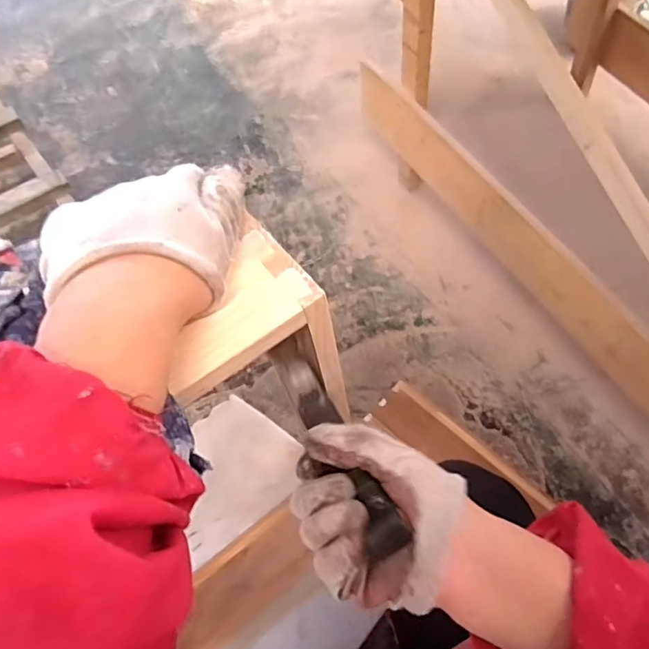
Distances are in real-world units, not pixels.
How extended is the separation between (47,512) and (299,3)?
6.560ft

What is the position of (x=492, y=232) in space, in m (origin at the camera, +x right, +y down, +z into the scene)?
(0.328, -0.175, 0.986)

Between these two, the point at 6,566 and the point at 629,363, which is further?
the point at 629,363

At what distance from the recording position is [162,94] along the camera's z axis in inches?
62.52

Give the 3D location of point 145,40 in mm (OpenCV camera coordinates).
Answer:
(-512, -845, 1738)

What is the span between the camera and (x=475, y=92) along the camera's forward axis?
1542 millimetres

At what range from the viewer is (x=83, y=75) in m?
1.670

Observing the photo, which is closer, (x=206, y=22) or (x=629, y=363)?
(x=629, y=363)

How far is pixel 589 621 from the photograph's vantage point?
25.9cm

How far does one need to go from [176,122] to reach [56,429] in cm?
147.0

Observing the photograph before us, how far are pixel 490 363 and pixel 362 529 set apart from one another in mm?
822

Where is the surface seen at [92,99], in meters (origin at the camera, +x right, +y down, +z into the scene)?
(-0.611, -0.610, 1.606)

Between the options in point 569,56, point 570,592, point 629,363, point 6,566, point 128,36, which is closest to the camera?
point 6,566

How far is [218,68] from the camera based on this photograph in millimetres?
1629

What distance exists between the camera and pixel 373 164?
1.376 metres

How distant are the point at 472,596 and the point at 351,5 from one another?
6.435 feet

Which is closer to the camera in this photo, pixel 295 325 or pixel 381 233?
pixel 295 325

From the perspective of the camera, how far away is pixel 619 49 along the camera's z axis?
1281 millimetres

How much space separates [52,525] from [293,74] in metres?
1.624

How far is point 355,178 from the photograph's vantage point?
1367 mm

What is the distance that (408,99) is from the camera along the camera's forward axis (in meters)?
1.062

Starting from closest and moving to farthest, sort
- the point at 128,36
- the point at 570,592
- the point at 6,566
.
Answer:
the point at 6,566
the point at 570,592
the point at 128,36

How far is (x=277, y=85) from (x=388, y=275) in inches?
29.42
